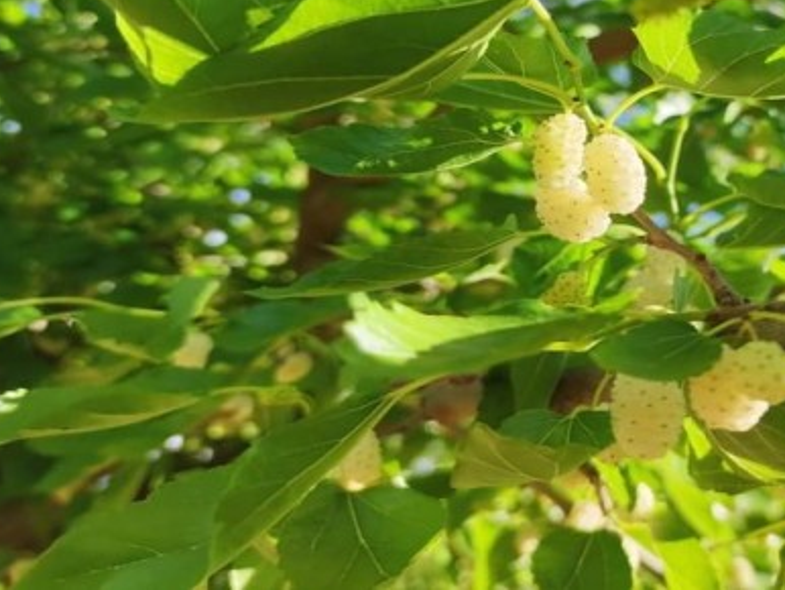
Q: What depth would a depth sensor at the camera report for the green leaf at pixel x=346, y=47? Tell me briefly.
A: Somewhere near 325 millimetres.
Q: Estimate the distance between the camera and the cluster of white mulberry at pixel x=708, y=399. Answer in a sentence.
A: That's 348 millimetres.
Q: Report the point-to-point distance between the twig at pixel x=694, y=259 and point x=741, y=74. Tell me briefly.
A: 42 millimetres or so.
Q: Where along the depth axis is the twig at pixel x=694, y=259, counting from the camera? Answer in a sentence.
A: The depth is 398 millimetres.
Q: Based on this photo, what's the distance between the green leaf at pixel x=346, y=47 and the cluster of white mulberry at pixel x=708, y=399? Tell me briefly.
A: Somewhere around 94 millimetres.
